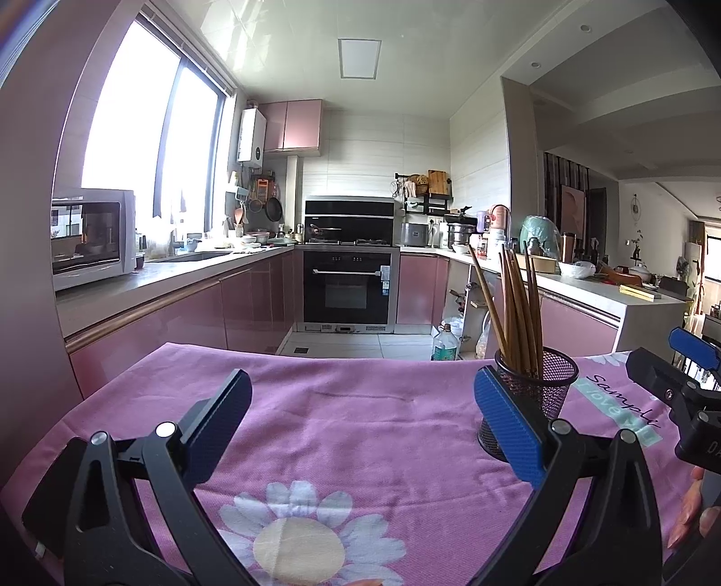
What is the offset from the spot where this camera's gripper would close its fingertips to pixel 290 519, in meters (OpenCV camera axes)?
(-0.051, 0.130, 0.014)

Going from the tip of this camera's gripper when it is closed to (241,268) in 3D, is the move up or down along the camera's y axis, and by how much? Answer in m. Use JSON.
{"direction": "up", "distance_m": 0.137}

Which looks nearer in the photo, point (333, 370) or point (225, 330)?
point (333, 370)

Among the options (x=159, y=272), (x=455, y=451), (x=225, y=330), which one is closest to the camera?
(x=455, y=451)

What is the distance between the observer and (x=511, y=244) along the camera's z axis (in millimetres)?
1573

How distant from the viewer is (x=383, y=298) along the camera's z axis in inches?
95.01

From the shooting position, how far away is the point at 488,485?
176mm

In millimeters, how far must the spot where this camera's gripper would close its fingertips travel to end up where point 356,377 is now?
236

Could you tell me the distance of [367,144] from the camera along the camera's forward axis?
261.6cm

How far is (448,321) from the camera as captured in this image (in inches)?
80.36

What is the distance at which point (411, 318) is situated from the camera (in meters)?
2.465

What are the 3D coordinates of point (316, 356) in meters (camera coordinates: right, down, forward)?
(-0.340, 0.481, 1.989)

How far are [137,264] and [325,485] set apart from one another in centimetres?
97.3

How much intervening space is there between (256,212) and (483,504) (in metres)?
2.746

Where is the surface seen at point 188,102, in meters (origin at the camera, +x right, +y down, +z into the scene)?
(-1.226, -1.330, 1.323)

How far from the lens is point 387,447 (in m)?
0.233

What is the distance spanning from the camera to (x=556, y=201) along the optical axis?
9.064 feet

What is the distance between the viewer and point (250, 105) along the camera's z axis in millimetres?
2026

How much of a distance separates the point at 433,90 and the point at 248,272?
218.4 cm

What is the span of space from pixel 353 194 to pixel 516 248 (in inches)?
68.35

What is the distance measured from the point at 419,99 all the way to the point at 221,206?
2.063 meters

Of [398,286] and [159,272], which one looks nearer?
[159,272]

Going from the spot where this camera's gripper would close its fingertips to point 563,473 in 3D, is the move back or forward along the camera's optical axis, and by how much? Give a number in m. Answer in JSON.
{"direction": "back", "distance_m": 0.087}

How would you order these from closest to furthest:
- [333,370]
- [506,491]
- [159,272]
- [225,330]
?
[506,491]
[333,370]
[159,272]
[225,330]

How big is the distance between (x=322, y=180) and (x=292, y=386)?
8.832 feet

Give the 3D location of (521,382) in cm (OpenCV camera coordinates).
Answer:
(13.6, 7.9, 20.1)

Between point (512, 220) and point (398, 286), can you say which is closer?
point (512, 220)
